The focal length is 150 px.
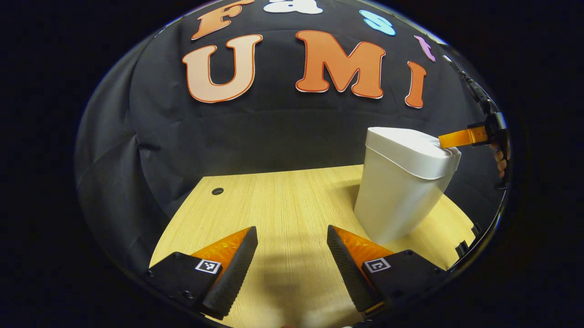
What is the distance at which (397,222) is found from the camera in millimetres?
228

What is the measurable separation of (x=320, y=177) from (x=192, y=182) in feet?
1.79

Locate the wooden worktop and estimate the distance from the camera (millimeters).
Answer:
(273, 205), 467 millimeters

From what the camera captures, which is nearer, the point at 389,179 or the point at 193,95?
the point at 389,179

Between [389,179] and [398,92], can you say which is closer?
[389,179]

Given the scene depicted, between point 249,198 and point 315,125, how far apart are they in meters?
0.37

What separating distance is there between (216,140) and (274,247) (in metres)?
0.43

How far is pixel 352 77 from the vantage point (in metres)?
0.37

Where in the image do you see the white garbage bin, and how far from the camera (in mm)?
[401,191], 207 mm

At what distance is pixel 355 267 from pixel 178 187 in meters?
0.66

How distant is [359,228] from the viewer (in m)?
0.36

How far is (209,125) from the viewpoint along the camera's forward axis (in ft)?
1.37

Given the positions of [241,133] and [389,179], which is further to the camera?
[241,133]

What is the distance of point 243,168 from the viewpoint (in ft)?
1.78

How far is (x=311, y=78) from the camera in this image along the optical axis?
1.211 ft

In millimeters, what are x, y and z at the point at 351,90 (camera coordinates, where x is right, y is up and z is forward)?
(199, 287, 397)

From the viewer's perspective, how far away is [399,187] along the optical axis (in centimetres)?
21.1

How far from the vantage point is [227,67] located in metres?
0.31

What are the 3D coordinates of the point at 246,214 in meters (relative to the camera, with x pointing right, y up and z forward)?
(-0.146, -0.176, 0.427)
